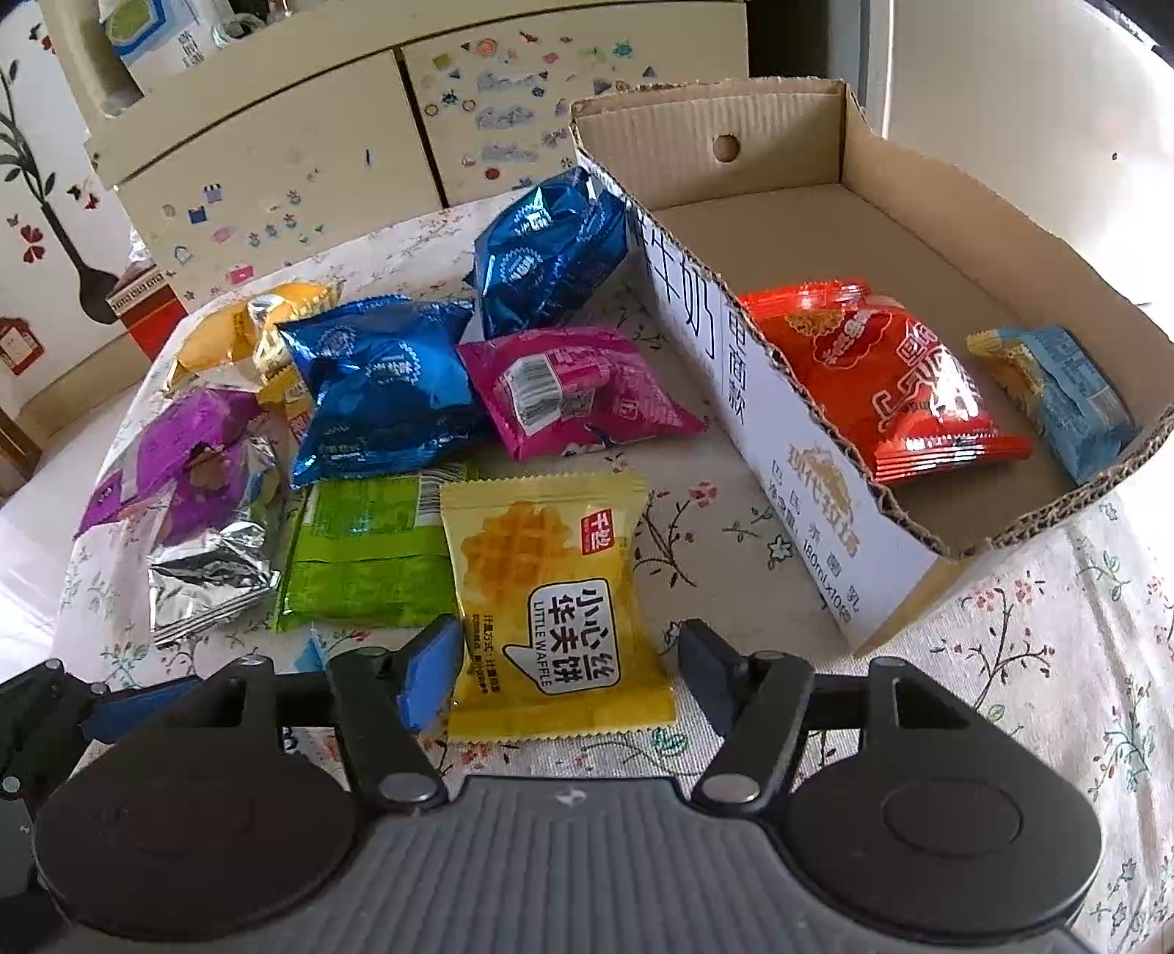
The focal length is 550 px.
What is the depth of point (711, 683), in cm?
10.3
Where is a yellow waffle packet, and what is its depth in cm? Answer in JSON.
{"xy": [560, 657], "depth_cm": 15.2}
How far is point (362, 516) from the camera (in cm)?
19.3
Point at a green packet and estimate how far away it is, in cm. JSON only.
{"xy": [368, 551], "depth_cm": 18.5}
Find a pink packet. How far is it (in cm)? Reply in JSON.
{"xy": [556, 389], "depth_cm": 18.2}
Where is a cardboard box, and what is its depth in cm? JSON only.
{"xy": [748, 183], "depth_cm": 29.3}
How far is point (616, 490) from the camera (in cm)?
16.7
